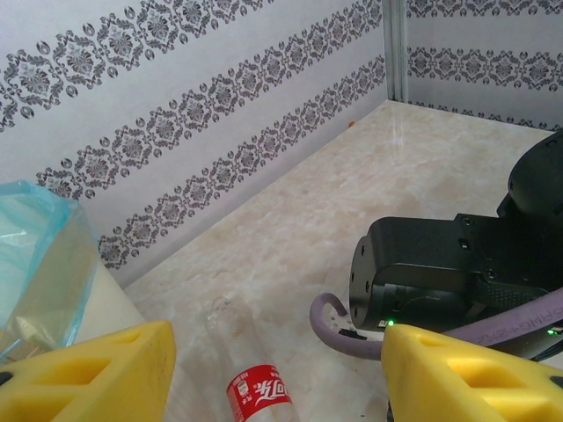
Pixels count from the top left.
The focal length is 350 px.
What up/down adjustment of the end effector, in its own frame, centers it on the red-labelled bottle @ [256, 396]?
down by 9.6in
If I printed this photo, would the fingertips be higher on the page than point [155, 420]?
yes
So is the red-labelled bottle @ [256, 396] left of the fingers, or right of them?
left
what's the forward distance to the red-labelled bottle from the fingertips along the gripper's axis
approximately 6.3in
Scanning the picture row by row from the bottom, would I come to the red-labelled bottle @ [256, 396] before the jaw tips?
yes
